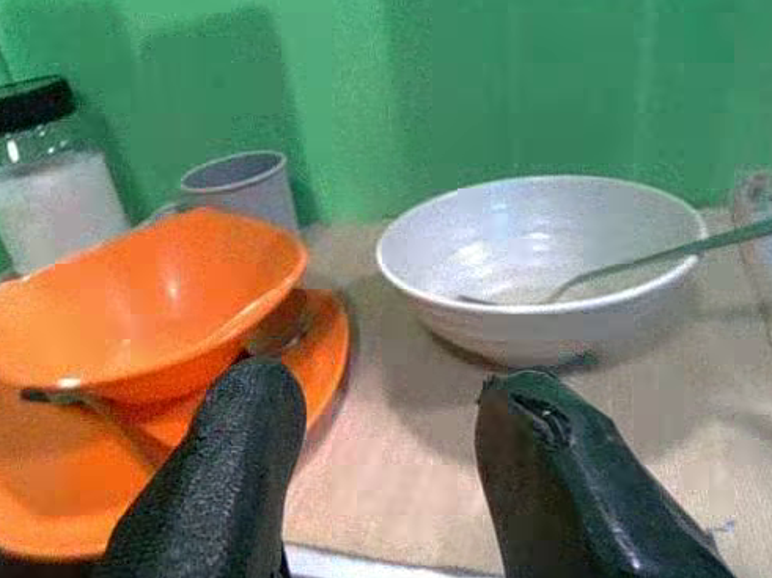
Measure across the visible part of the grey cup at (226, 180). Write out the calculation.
Actual span ~ 8.1 cm
Edges: (186, 173), (291, 192)
Span in pixels = sqrt((291 - 186)**2 + (192 - 173)**2) = 107 px
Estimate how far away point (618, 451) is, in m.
0.072
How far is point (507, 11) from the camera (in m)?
0.406
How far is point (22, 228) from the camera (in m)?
0.499
